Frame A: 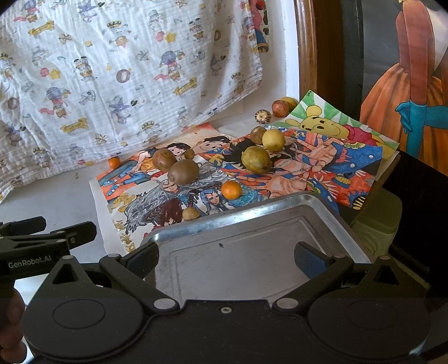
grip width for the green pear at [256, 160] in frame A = 6 centimetres
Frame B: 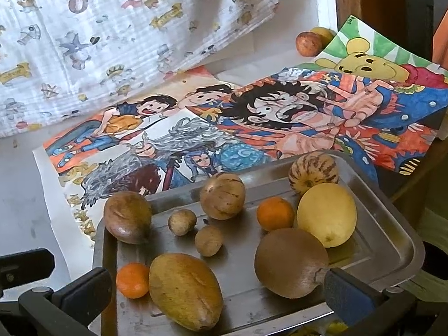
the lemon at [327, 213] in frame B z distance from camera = 27 centimetres
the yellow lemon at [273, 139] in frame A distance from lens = 47 centimetres
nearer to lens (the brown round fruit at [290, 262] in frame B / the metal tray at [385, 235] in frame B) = the brown round fruit
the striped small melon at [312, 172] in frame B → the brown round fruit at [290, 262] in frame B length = 11 centimetres
